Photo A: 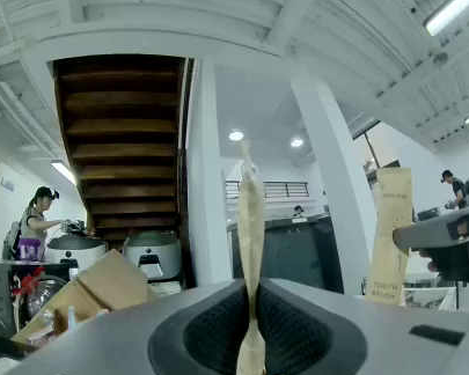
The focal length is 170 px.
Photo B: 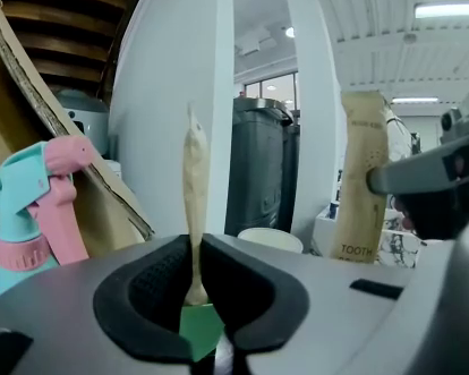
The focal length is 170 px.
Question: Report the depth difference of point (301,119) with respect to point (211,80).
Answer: 0.64 m

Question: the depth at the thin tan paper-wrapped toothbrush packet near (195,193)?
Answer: 0.10 m

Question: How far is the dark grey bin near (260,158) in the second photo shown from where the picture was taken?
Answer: 0.82 m

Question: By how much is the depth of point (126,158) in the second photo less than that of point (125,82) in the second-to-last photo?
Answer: 0.28 m

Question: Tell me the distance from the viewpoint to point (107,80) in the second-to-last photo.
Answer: 1.28 m

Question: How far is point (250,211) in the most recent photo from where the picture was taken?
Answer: 0.83 m

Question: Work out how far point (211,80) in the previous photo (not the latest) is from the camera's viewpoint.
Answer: 1.21 m

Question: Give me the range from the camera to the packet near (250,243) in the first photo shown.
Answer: 0.10 m

